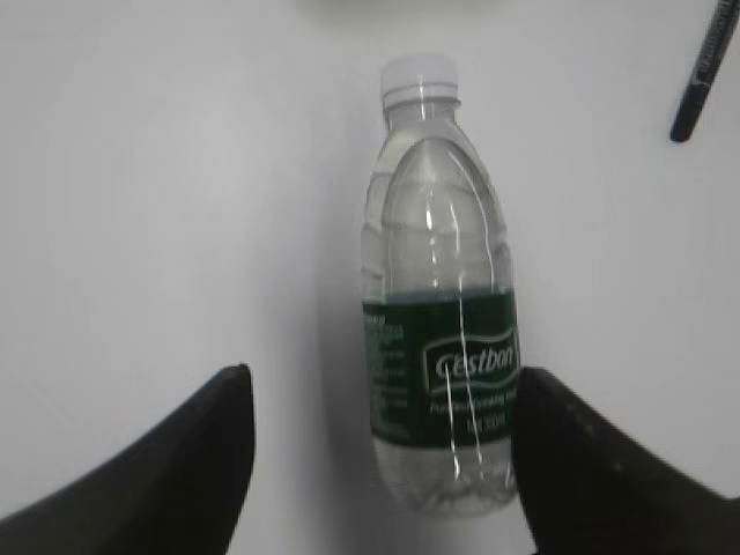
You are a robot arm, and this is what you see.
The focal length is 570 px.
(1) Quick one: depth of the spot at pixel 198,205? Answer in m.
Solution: 0.247 m.
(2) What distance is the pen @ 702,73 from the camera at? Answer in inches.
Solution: 10.4 in.
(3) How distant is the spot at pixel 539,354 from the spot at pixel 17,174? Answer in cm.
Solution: 24.0 cm.
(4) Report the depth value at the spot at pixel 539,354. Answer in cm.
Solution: 26.3 cm.
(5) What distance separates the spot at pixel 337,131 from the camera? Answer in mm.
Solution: 253 mm.
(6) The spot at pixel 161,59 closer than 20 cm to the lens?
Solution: No.
